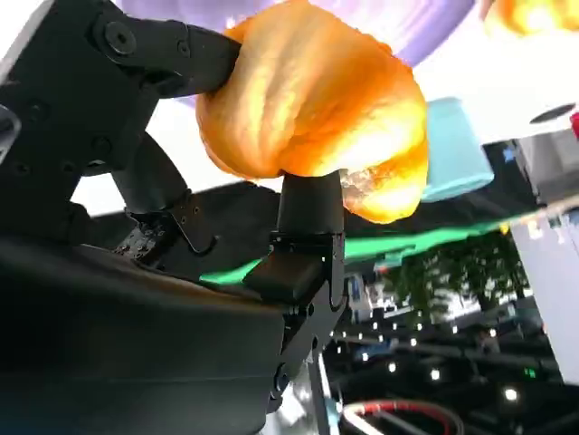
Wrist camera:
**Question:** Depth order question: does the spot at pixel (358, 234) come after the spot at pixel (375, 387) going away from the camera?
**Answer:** No

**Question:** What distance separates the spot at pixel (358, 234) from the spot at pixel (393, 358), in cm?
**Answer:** I get 462.1 centimetres.

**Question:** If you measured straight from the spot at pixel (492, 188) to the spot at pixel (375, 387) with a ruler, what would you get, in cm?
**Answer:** Approximately 461.3 centimetres.

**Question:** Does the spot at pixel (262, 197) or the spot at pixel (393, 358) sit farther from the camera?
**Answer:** Farther: the spot at pixel (393, 358)

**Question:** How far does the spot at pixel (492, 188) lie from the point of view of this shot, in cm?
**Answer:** The spot at pixel (492, 188) sits about 87.3 centimetres away.

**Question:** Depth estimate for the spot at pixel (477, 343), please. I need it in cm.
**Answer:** Roughly 484.5 centimetres.

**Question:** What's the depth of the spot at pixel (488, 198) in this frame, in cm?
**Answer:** It's roughly 86.8 centimetres from the lens.

